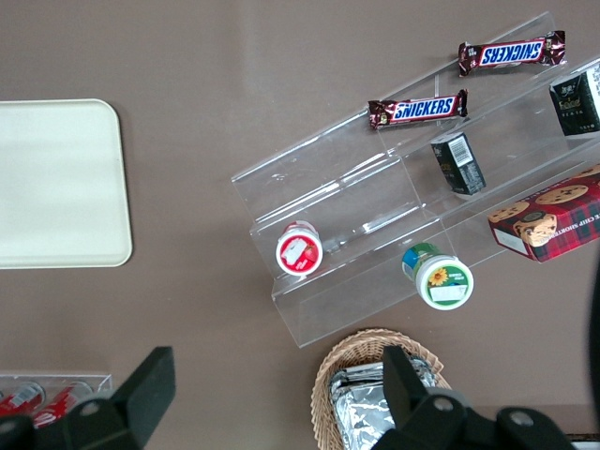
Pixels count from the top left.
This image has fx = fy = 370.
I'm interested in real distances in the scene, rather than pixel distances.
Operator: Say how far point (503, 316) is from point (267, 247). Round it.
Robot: 39cm
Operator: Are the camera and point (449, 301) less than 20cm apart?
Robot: no
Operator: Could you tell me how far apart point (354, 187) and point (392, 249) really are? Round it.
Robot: 11cm
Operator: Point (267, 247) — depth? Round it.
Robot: 57cm
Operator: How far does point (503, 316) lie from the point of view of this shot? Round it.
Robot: 59cm
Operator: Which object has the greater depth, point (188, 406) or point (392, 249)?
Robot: point (188, 406)
